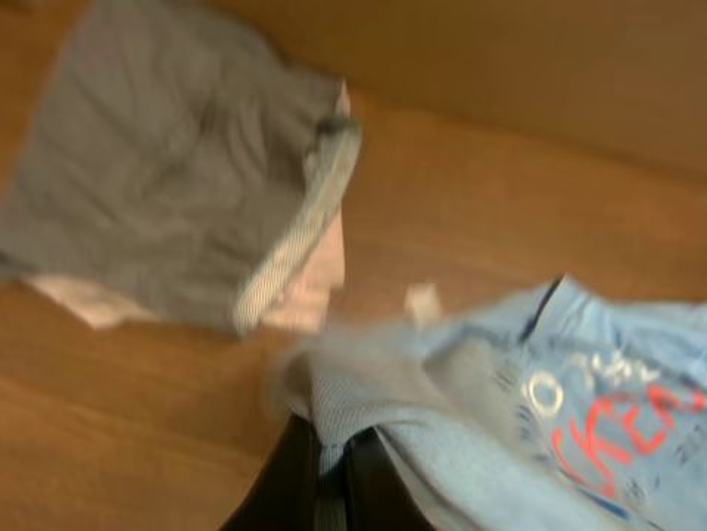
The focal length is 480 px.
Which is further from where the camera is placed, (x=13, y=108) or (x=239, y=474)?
(x=13, y=108)

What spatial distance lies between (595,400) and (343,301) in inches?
9.30

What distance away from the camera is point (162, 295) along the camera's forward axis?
32.4cm

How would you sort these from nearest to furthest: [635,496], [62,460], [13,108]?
[62,460] < [635,496] < [13,108]

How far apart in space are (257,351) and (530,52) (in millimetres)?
344

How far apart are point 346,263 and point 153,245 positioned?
178 mm

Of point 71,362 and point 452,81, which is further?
point 452,81

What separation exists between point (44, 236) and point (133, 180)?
0.245 feet

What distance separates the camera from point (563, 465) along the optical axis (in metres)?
0.400

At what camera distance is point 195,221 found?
36.9 centimetres

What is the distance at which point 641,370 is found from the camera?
1.435 ft

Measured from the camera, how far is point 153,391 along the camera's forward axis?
1.318ft

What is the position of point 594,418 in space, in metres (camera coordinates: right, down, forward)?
(0.207, 0.132, 0.420)

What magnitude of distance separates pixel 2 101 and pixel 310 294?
38.1 cm

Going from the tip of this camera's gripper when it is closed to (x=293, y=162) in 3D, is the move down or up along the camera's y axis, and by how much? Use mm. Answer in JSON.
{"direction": "up", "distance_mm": 115}

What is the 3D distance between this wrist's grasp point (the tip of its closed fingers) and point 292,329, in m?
0.336

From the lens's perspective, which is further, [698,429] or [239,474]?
[698,429]

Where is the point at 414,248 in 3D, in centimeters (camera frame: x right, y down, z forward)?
(5.8, -1.6, 46.3)

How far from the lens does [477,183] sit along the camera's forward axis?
0.491 m

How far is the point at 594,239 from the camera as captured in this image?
48.2cm

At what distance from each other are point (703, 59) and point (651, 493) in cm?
35.0

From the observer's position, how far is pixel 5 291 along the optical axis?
41.7cm

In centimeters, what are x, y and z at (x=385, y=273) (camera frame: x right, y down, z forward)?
(2.9, 0.8, 45.3)

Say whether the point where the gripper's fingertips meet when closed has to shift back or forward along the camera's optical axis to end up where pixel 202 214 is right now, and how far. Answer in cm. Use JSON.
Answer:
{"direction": "forward", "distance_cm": 28.2}

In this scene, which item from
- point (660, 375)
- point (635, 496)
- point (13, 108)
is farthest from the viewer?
point (13, 108)

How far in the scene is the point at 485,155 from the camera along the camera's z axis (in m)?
0.502

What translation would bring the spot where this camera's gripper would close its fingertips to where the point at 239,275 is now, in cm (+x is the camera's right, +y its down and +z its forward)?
(-7.7, -2.7, 24.4)
